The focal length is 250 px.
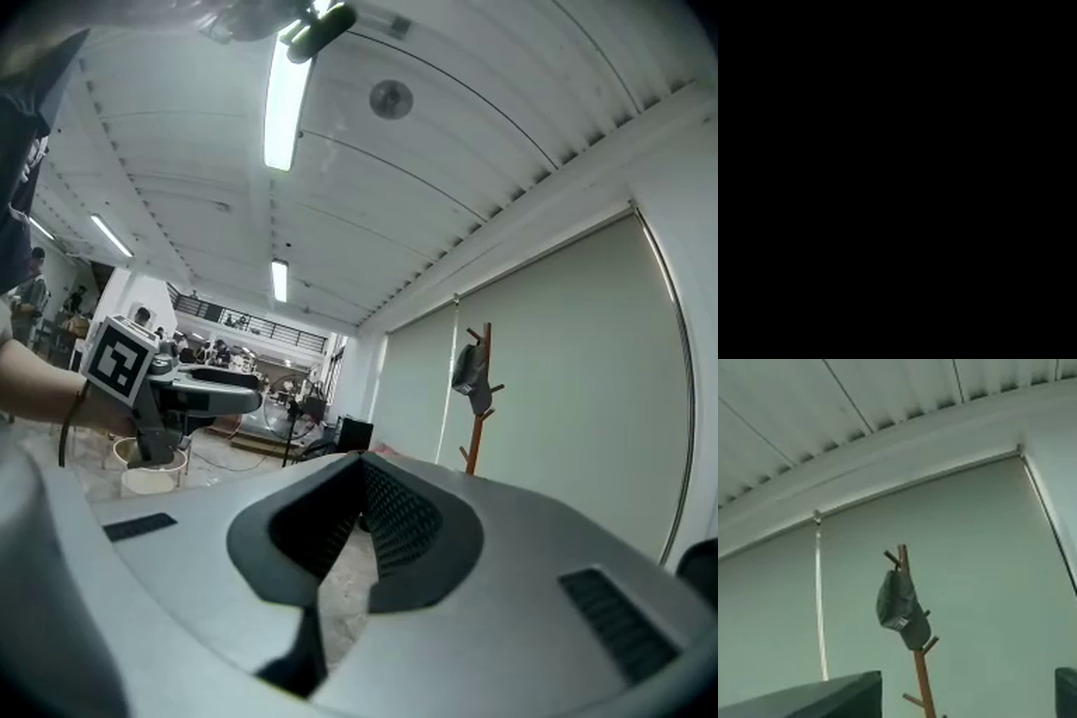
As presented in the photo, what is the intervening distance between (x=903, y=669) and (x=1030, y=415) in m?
1.93

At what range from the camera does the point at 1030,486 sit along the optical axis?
62.26 inches

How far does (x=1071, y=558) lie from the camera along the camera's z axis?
4.210 ft

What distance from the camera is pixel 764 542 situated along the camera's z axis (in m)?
2.48

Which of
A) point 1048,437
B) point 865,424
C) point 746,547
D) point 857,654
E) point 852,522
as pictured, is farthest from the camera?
point 746,547

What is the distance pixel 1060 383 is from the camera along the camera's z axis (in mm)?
1451

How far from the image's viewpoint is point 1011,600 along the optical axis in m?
1.39

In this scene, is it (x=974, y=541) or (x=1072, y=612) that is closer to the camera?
(x=1072, y=612)

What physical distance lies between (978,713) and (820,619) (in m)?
1.27

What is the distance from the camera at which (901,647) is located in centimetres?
157.7

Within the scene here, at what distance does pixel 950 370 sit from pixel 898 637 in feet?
5.79

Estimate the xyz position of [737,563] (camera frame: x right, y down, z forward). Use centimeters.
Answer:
(-164.6, 23.9, 257.3)

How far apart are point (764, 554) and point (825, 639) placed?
1.09m

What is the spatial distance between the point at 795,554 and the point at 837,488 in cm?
67.9

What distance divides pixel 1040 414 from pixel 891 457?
1136 millimetres

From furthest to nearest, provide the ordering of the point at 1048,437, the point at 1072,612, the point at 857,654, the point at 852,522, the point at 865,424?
the point at 852,522 > the point at 865,424 > the point at 857,654 > the point at 1048,437 > the point at 1072,612

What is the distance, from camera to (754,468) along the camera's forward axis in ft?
6.99

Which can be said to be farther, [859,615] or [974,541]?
[859,615]

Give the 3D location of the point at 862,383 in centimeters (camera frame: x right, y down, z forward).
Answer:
(-26.6, -99.2, 156.2)

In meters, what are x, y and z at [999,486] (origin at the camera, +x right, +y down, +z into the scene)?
(0.704, -0.372, 1.675)

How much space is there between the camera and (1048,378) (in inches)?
57.76

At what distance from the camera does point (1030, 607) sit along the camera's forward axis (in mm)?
1331
